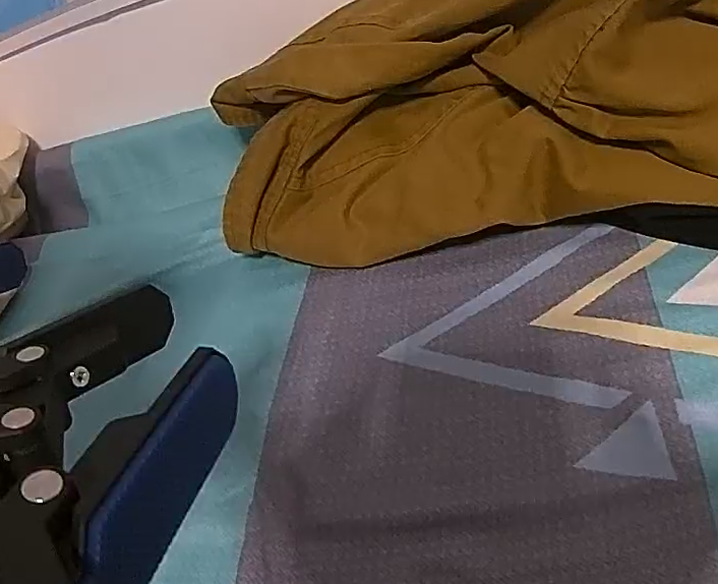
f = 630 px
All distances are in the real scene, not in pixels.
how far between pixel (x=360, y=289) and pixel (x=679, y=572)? 21.4 centimeters
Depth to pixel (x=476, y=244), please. 33.0 centimeters
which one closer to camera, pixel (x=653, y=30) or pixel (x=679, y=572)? Pixel (x=679, y=572)
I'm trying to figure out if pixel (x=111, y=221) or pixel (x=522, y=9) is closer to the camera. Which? Pixel (x=522, y=9)
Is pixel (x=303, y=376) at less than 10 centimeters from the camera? Nope
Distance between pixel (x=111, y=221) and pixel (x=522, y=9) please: 36.4 centimeters
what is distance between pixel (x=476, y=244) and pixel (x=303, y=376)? 11.6 centimeters
